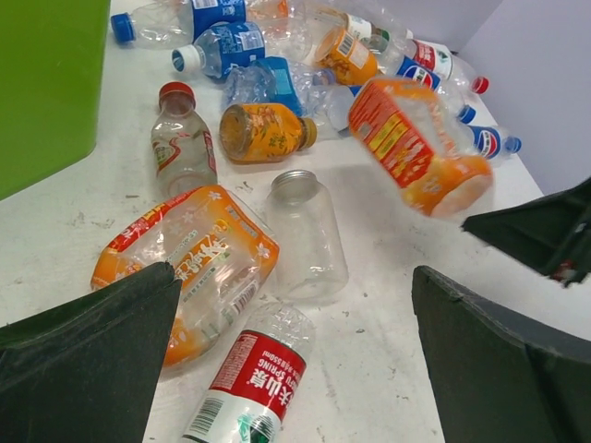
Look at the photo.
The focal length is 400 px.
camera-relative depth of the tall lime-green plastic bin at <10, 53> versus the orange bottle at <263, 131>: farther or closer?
closer
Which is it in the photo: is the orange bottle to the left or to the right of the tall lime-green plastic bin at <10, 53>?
right
